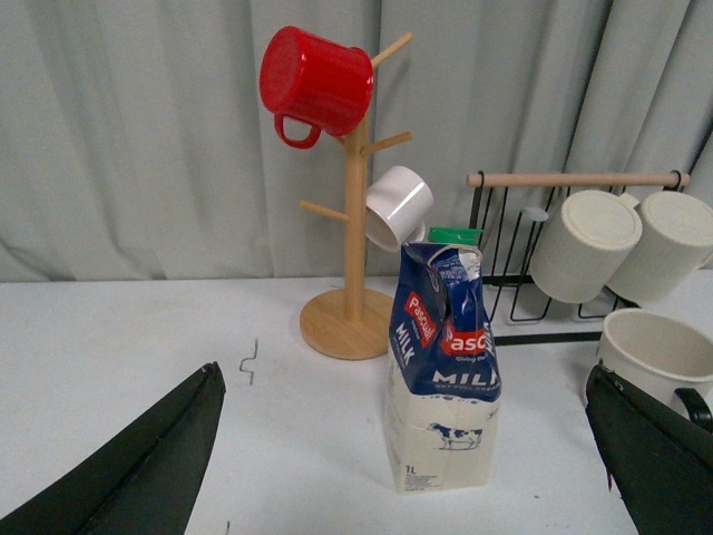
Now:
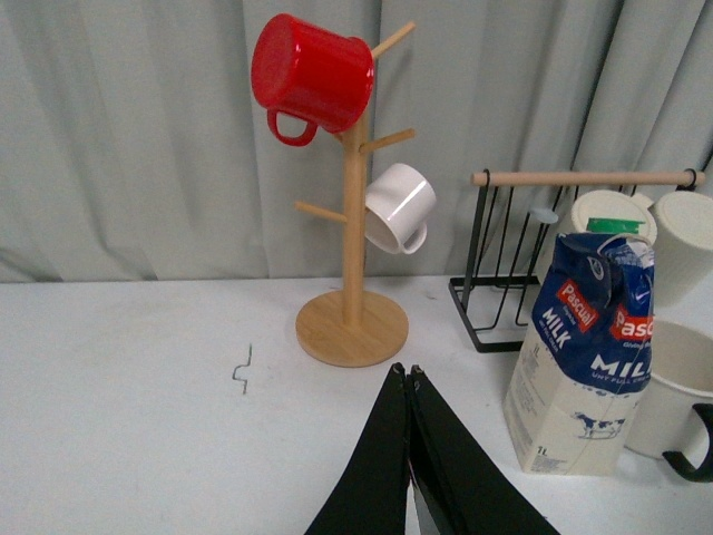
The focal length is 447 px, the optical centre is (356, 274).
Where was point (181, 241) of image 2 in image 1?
[190, 241]
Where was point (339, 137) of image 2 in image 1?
[341, 140]
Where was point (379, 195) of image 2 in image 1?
[379, 196]
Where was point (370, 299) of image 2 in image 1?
[371, 296]
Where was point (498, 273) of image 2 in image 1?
[494, 272]
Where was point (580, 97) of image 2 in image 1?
[571, 102]
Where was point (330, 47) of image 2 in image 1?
[333, 56]
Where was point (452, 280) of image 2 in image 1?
hidden
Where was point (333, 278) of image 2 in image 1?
[336, 277]
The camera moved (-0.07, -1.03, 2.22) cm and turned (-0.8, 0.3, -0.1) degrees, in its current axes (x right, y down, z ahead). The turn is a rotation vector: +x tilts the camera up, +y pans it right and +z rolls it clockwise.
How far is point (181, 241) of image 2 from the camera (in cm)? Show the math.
In image 1: (190, 241)
Lens distortion: small
With the camera's turn undone = (190, 241) rotated by (0.8, -0.3, 0.1) degrees = (187, 234)
Disparity in y = 234 - 241 = -7 px, too small to triangulate
Estimated depth ~ 53.5 cm
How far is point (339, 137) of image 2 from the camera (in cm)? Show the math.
In image 1: (341, 140)
Lens distortion: small
With the camera's turn undone = (341, 140) rotated by (0.8, -0.3, 0.1) degrees = (339, 133)
Disparity in y = 133 - 137 = -4 px, too small to triangulate
Estimated depth ~ 38.9 cm
